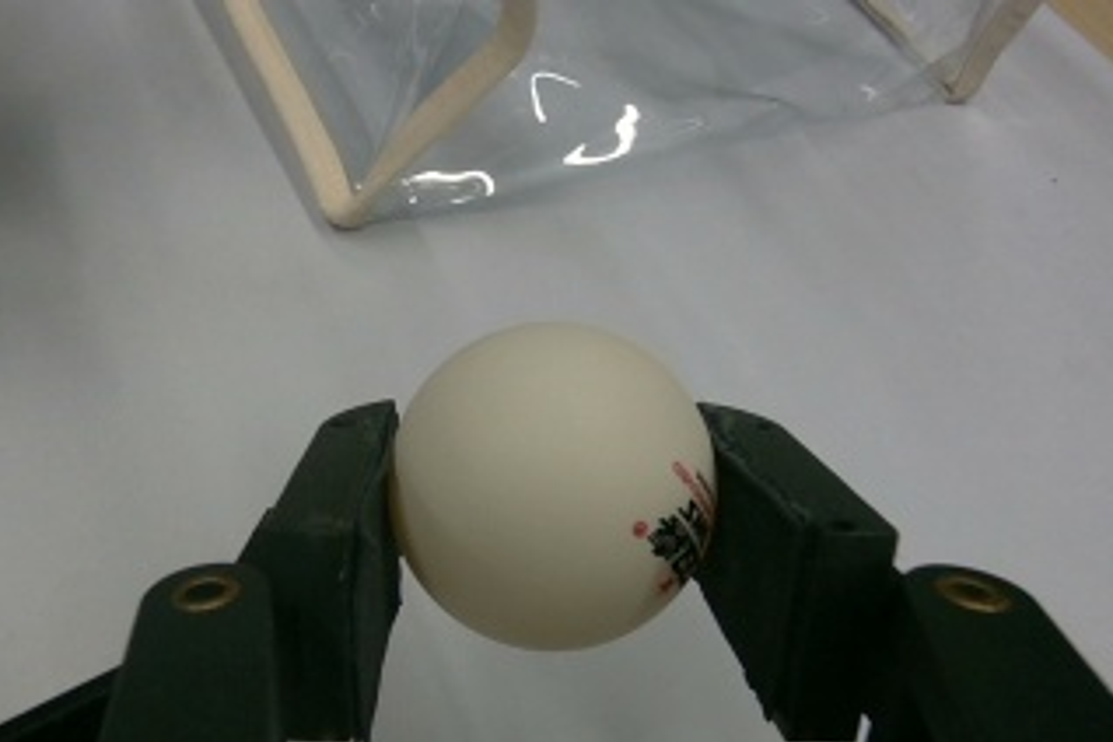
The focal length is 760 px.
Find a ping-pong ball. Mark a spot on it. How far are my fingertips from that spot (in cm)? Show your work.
Where the fingertips would meet: at (542, 463), depth ≈ 11.2 cm
Ping-pong ball: at (547, 509), depth ≈ 6.8 cm
Forward = object depth - fingertip depth = 6.8 - 11.2 = -4.4 cm
Right of the fingertips ≈ -0.3 cm
Down from the fingertips ≈ 0.1 cm
Total distance = √(forward² + right² + down²) = √((-4.4)² + (-0.3)² + 0.1²) = 4.4 cm
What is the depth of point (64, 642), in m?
0.148
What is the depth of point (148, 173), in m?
0.208
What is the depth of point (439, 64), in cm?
24.7
